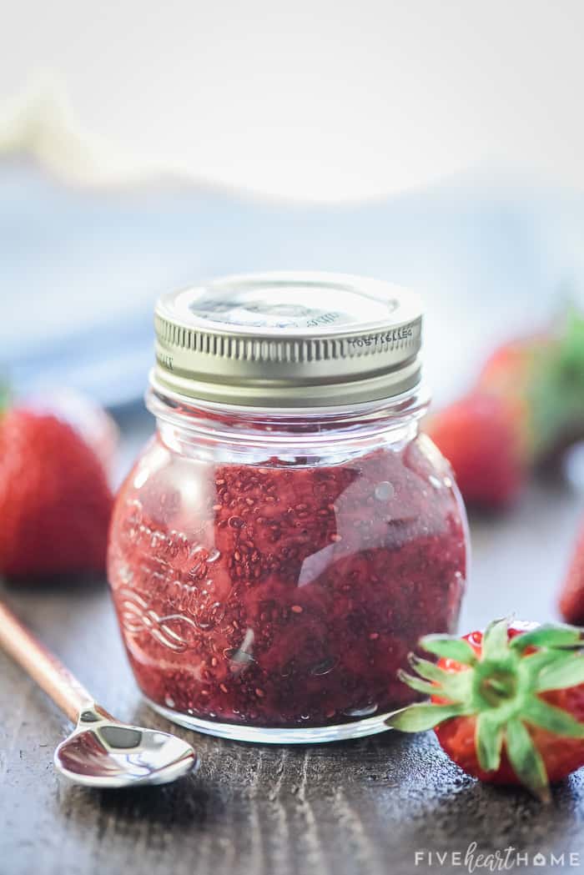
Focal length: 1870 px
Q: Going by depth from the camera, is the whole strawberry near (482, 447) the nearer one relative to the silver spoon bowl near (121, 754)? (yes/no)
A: no
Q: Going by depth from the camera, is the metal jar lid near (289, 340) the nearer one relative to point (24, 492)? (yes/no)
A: yes
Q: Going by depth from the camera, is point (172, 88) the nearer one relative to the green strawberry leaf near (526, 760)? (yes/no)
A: no
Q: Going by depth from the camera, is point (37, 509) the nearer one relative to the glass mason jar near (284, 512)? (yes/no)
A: no
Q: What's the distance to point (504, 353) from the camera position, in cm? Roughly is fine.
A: It's roughly 68 cm from the lens.
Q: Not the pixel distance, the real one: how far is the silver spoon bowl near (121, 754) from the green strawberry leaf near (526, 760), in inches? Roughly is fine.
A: Just about 4 in.
